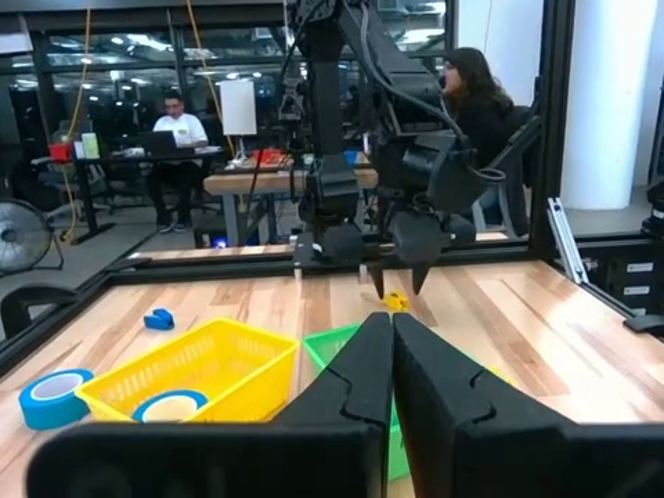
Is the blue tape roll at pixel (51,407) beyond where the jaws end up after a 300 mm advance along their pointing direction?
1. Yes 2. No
2
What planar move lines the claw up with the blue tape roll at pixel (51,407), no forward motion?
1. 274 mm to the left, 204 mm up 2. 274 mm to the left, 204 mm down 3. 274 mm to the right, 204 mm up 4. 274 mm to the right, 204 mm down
2
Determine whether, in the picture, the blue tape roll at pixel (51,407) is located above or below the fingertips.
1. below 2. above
1
